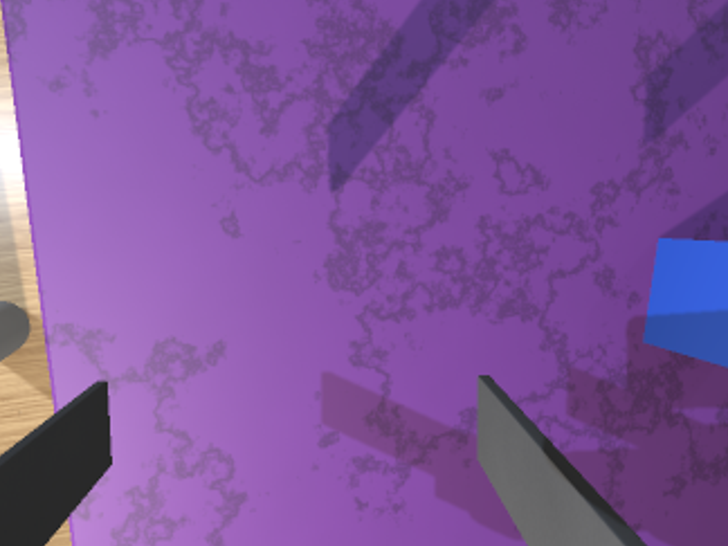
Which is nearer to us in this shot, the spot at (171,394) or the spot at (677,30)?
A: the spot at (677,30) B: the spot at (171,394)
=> B
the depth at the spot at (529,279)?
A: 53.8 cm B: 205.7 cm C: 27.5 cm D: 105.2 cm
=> C
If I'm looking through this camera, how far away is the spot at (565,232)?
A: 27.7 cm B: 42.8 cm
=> A
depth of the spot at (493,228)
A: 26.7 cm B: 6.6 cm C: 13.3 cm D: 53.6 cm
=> A
